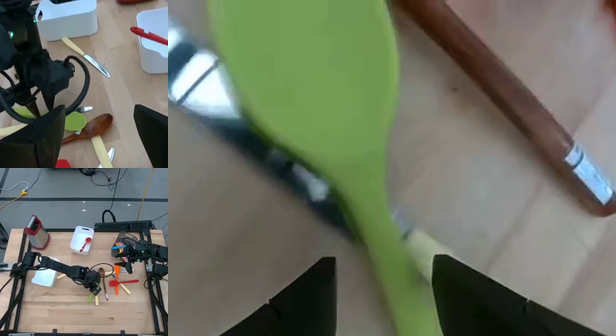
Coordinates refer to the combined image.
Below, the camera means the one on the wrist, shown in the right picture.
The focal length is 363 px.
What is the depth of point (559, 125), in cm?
13.4
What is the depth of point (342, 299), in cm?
11.2
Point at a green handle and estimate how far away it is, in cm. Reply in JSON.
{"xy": [386, 278], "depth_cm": 11.2}
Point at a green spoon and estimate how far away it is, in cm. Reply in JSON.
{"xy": [322, 67], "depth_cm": 9.1}
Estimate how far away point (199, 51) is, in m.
0.09
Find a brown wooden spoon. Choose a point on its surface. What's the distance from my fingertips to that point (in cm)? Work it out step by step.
Where the fingertips would meet: pixel (381, 267), depth ≈ 11.0 cm
Brown wooden spoon: pixel (514, 101), depth ≈ 12.3 cm
Forward = object depth - fingertip depth = 12.3 - 11.0 = 1.3 cm
Right of the fingertips ≈ 4.7 cm
Down from the fingertips ≈ -5.4 cm
Straight-line distance = √(forward² + right² + down²) = √(1.3² + 4.7² + (-5.4)²) = 7.3 cm
